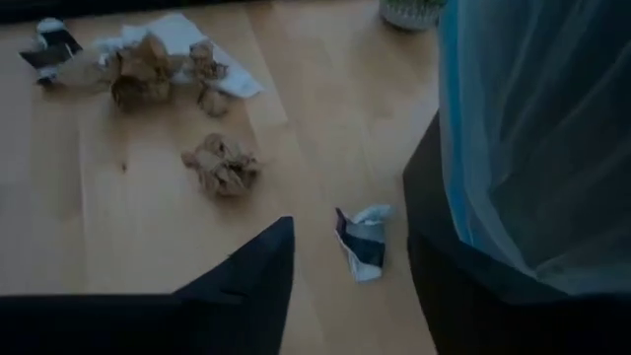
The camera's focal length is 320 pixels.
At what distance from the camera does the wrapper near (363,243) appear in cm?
The photo places the wrapper near (363,243) at a depth of 31.3 cm.
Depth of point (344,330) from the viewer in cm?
Point (344,330) has a depth from the camera of 28.3 cm.
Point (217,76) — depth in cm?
Looking through the camera, point (217,76) is about 37.6 cm away.
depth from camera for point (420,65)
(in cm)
The photo places point (420,65) at a depth of 45.8 cm.
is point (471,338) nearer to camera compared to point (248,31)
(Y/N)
Y.
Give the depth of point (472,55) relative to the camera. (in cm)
Point (472,55) appears at a camera distance of 16.2 cm.
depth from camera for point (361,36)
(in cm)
Along the camera's viewing axis, point (361,36) is 47.3 cm out.
